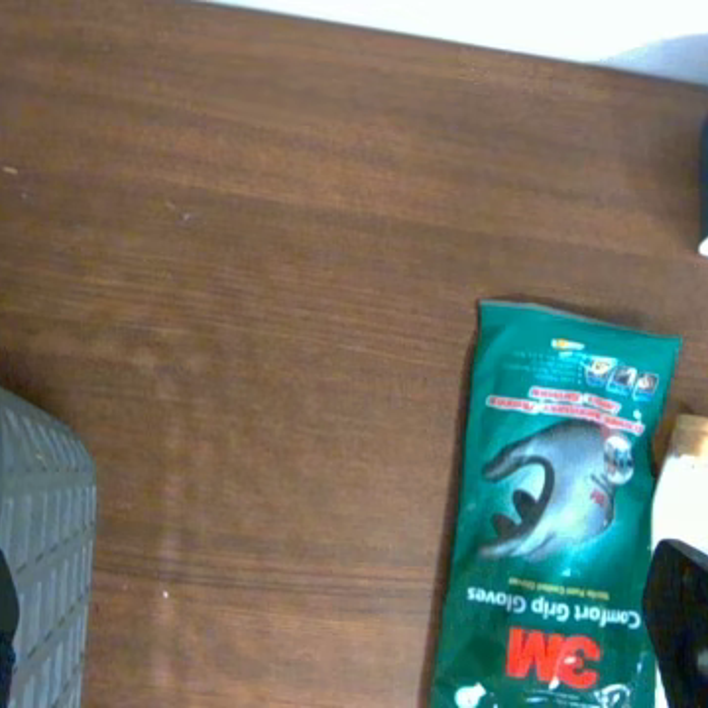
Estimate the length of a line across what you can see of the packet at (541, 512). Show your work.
True size ≈ 12.6 cm
Edge pixels: (460, 503), (650, 526)
Apparent size = √((650 − 460)² + (526 − 503)²) = 191 px
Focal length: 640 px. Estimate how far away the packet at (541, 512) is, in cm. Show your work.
Distance from the camera = focal length × true size ÷ apparent size = 640 × 12.6 ÷ 191 = 42.2 cm
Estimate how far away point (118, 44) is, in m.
0.47
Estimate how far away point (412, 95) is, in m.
0.48
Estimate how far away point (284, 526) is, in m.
0.43
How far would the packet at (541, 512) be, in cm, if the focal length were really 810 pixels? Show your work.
Distance from the camera = focal length × true size ÷ apparent size = 810 × 12.6 ÷ 191 = 53.4 cm
